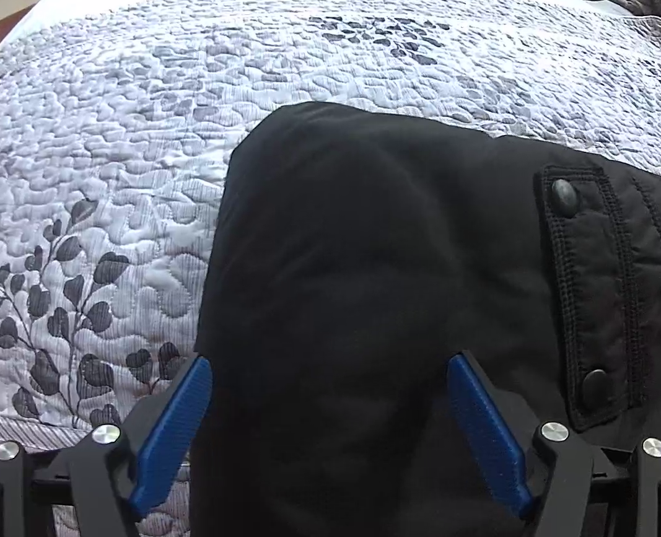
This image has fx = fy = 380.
- what depth is the surface at [418, 253] at
(in inches) Return JSON.
- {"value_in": 5.4}
- what is distance of the surface at [443, 384] to the camera
(in inches) Return JSON.
- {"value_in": 4.9}
- What depth does the camera see the surface at [584, 175] at? (in inches) Return JSON.
- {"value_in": 6.0}
- How far from the camera would you say the black pants seen at [379, 303] is? (in inches) Return JSON.
- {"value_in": 5.1}
- Measure the black pants seen at [379, 303] to the surface at [418, 253], straight line. (in inches) Return JSON.
- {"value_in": 0.9}
- Tell me how far into the scene the grey leaf-patterned quilt seen at [81, 205] sits, measured from the camera. (in inches) Return JSON.
- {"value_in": 9.4}
- Is the surface at [220, 445] nearer than 2.3 inches to the camera or not? Return JSON.
- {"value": false}
- What's the z-distance of the surface at [392, 509] from the camera? (in inches) Return JSON.
- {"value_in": 4.2}
